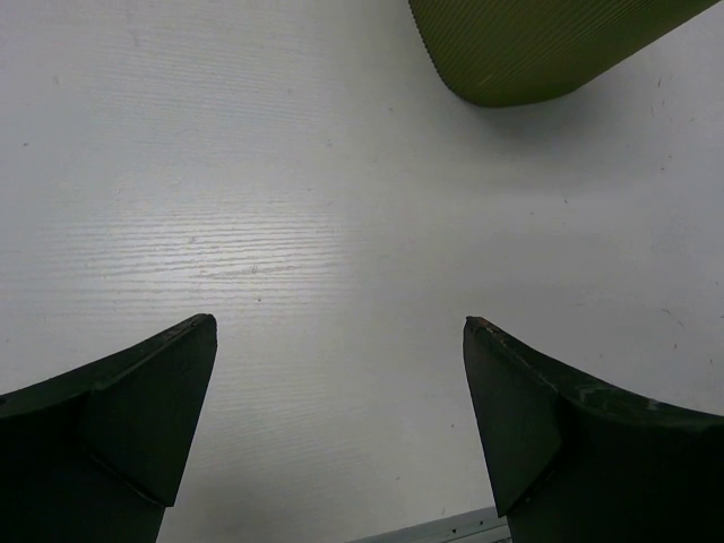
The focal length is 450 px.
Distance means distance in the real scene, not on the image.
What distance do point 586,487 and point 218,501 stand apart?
0.934 ft

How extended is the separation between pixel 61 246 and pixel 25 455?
10.78 inches

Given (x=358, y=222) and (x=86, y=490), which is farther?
(x=358, y=222)

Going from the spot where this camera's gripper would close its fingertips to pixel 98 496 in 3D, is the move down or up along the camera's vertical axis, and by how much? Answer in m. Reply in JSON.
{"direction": "down", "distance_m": 0.025}

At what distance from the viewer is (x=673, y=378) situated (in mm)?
440

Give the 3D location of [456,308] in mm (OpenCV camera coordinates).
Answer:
(87, 27, 376)

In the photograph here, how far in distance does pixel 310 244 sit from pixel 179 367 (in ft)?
0.760

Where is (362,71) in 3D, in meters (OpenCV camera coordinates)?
(0.008, -0.179, 0.387)

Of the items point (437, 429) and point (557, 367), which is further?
point (437, 429)

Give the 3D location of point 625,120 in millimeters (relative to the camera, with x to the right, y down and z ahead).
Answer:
(298, -170, 482)

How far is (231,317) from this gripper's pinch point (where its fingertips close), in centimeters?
18.8

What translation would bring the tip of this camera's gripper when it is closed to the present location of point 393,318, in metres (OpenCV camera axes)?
(0.037, 0.017, 0.207)

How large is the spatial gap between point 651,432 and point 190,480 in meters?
0.302

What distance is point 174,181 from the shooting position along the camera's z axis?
32.2cm

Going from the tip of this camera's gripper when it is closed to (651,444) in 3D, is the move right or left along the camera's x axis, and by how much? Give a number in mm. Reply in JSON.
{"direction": "right", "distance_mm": 42}

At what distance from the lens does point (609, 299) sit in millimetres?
431

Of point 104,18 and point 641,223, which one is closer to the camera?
point 104,18

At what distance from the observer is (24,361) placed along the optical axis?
27.5cm

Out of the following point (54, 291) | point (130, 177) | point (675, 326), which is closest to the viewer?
point (54, 291)

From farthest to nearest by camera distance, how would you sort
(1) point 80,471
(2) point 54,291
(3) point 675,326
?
(3) point 675,326
(2) point 54,291
(1) point 80,471

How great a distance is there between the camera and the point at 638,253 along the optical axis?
1.489ft

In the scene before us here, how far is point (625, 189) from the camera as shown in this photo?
46.4 cm

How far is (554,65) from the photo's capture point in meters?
0.360

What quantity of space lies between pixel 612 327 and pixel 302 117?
1.146ft

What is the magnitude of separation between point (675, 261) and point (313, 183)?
39.7 cm

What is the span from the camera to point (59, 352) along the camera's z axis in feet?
0.924

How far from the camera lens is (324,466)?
1.051ft
